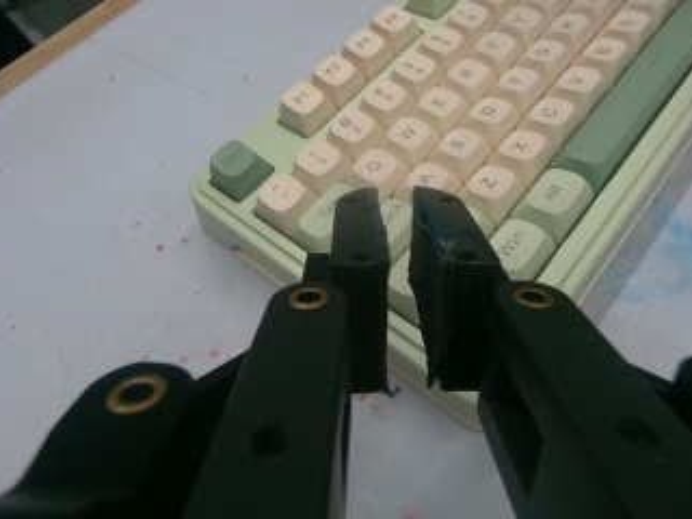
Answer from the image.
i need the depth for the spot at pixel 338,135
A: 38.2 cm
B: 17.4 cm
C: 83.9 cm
B
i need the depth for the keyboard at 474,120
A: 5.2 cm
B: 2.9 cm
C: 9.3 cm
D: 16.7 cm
D
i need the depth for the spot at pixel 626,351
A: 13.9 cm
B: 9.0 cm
A
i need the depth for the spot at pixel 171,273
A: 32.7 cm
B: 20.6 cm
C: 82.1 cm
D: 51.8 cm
B
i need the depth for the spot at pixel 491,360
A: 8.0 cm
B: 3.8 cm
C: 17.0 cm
A
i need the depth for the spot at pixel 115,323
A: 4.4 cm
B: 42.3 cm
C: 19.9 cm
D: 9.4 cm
C
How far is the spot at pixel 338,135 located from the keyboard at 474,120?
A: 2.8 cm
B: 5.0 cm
B
